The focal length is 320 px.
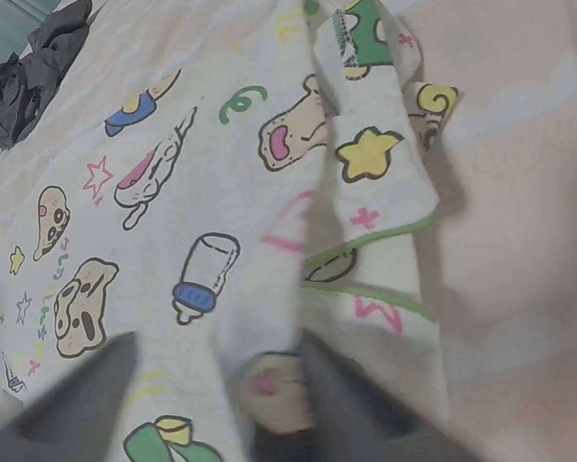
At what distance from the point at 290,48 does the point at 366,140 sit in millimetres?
57

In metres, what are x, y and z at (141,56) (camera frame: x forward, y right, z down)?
(0.257, -0.139, -0.170)

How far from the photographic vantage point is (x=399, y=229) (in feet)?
0.31

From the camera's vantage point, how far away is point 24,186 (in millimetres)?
342

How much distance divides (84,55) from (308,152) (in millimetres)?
489

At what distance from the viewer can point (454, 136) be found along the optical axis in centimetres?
11.4

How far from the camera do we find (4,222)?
349 millimetres

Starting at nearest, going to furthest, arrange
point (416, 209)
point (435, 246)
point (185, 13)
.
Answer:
point (416, 209) → point (435, 246) → point (185, 13)

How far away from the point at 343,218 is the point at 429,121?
5.4 centimetres

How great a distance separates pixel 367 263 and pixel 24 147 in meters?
0.57

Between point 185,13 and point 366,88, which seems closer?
point 366,88

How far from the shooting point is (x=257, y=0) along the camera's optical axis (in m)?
0.18

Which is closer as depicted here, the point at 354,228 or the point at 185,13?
the point at 354,228

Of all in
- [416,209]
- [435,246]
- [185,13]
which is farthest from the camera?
[185,13]

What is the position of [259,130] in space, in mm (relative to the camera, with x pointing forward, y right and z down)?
(123, -11, -40)

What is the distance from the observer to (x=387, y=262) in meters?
0.10

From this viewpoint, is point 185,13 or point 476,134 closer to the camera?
point 476,134

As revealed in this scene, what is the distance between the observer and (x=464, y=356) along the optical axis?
0.10 m

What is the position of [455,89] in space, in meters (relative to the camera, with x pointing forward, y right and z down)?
(0.112, 0.067, -0.050)

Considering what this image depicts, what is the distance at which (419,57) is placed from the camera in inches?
4.88

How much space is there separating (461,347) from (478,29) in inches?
4.79

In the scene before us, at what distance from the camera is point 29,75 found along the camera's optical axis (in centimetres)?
39.4

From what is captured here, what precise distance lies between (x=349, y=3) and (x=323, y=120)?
8.9cm
